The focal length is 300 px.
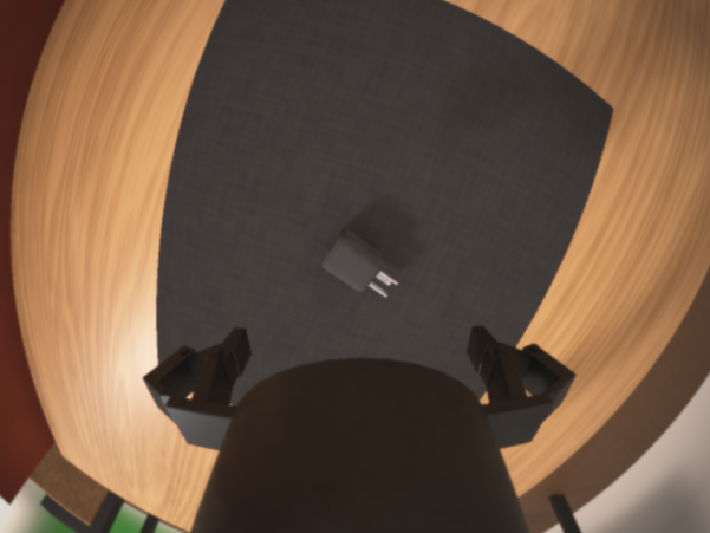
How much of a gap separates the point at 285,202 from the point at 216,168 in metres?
0.064

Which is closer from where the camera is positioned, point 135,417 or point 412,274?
point 412,274

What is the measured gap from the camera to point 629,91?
0.588ft

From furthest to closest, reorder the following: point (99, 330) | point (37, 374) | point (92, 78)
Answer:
point (37, 374), point (99, 330), point (92, 78)

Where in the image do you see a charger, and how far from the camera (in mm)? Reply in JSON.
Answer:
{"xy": [355, 262], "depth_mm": 209}

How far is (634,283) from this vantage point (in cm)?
25.3

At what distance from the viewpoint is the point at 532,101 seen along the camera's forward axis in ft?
0.635

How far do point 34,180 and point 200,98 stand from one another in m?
0.264

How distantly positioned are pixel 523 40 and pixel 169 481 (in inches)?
31.64

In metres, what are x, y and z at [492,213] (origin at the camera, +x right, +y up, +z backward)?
(0.112, 0.043, -0.228)

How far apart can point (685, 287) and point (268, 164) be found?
22.92 inches

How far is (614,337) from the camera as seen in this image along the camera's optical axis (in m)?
0.280

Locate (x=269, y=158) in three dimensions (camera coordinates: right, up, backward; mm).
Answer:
(-64, 81, -213)

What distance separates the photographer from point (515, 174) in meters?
0.216

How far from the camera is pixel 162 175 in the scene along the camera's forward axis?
0.214 m

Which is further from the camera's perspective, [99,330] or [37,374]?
[37,374]

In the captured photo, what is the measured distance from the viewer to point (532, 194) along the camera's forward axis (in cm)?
22.1

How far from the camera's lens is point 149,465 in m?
0.377
